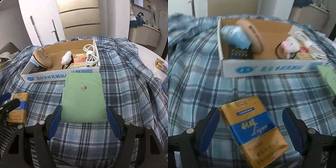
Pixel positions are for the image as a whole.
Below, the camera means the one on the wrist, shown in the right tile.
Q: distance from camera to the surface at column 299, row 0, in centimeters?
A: roughly 98.8 cm
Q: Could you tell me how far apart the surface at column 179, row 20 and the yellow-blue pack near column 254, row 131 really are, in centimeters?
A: roughly 41.9 cm
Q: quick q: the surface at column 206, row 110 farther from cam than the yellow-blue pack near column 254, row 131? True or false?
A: true
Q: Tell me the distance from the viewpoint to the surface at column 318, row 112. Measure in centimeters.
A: roughly 17.2 cm
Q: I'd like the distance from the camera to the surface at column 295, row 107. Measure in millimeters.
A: roughly 172 mm
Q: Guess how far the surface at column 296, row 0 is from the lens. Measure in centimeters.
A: roughly 100.9 cm
